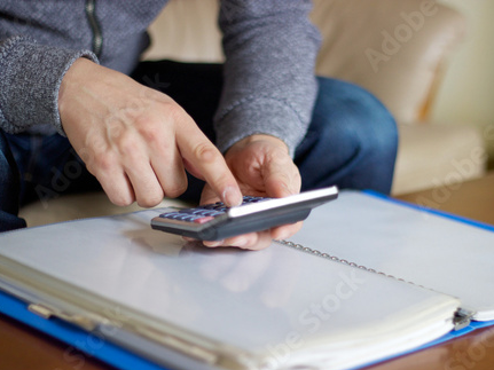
Q1. please estimate depth for the calculator at [241, 214]
Reply in plain English.
A1. Maybe 65.3 cm.

